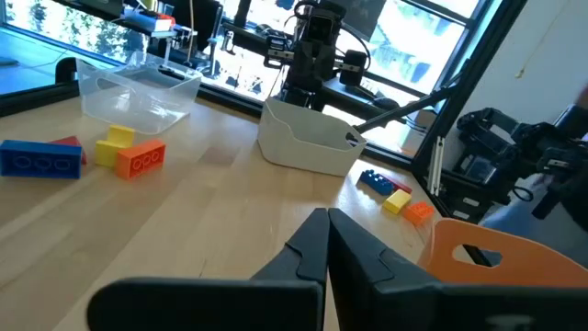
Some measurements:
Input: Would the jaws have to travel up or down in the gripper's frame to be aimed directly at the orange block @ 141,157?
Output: down
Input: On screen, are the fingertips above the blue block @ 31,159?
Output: no
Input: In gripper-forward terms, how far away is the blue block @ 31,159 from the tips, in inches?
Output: 7.9 inches
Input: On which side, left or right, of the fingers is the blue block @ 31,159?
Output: left
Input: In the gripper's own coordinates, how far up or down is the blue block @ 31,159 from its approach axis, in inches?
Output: down by 1.7 inches
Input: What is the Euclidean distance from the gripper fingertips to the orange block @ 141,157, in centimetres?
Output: 34.5 centimetres
